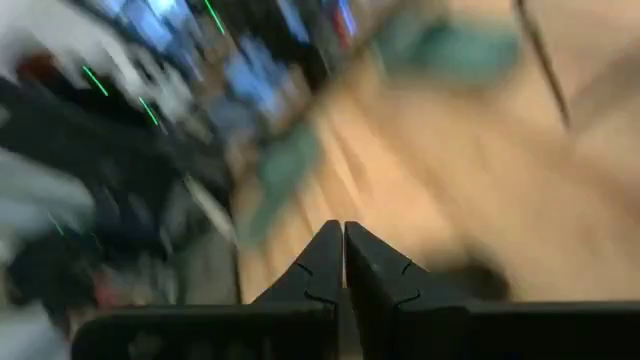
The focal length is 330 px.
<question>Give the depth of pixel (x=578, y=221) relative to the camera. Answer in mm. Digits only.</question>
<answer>271</answer>
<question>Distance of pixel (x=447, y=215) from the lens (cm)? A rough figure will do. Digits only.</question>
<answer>36</answer>
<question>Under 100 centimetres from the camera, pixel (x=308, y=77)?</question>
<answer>Yes.</answer>
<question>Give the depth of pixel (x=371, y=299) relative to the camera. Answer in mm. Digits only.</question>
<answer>71</answer>
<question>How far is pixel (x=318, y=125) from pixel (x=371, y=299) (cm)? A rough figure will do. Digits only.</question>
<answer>55</answer>
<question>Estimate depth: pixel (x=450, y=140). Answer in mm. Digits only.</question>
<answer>392</answer>
